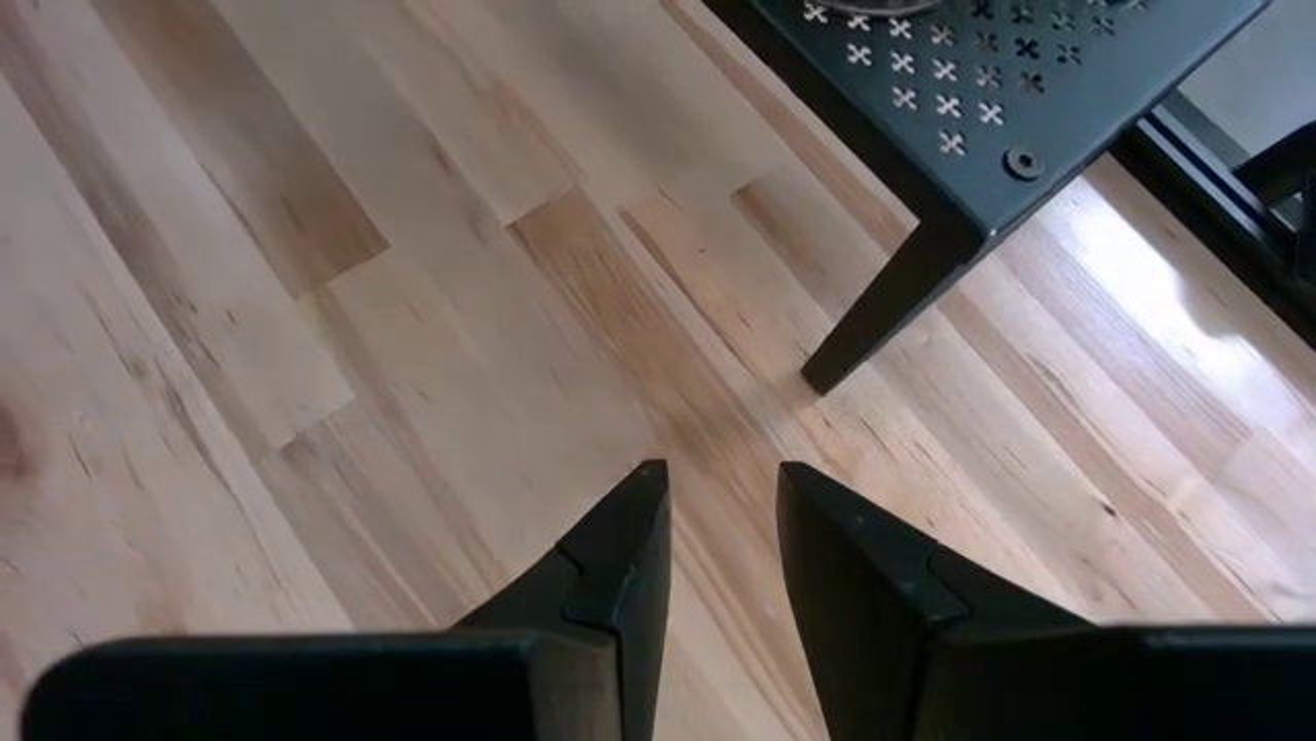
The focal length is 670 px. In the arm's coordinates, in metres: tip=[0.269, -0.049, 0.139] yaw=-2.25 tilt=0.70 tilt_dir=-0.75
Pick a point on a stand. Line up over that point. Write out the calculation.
Stand: pixel (988, 103)
Spot straight below the gripper: (674, 554)
Gap right in the image ≈ 0.069 m
Gap up in the image ≈ 0.101 m
Image right, in the arm's axes = (cos(yaw), sin(yaw)) = (cos(-2.25), sin(-2.25)) = (-0.628, -0.778)
Image up, in the arm's axes = (-sin(yaw), cos(yaw)) = (0.778, -0.628)
Move = gap right · image right + gap up · image up = 0.069 · (-0.628, -0.778) + 0.101 · (0.778, -0.628) = (0.035, -0.117) m
Target = tip + move = (0.269, -0.049) + (0.035, -0.117) = (0.304, -0.166) m
Length of the move = √(0.035² + (-0.117)²) = 0.122 m
Lined up before moving (within 0.02 m)? 0.122 ≥ 0.02, so no
